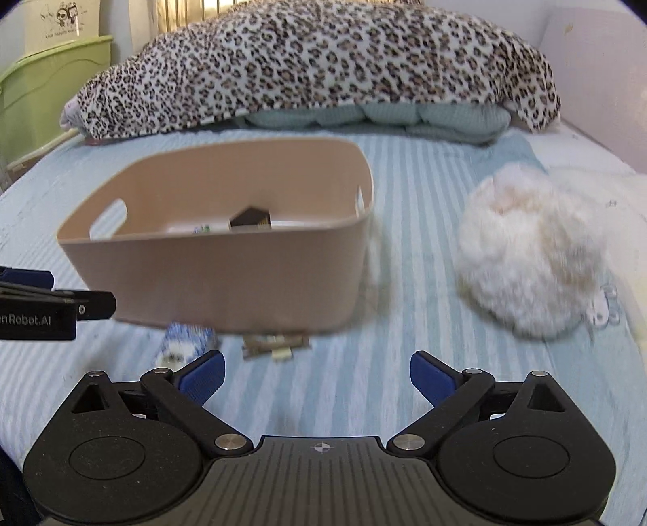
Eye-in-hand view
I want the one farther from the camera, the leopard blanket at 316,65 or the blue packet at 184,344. The leopard blanket.
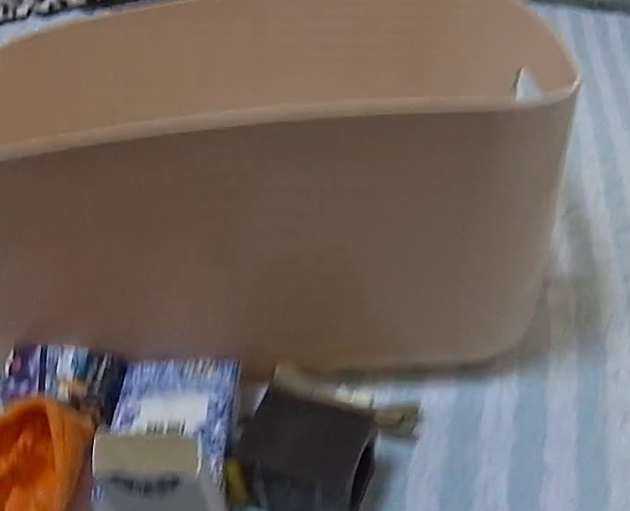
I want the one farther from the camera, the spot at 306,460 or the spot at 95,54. The spot at 95,54.
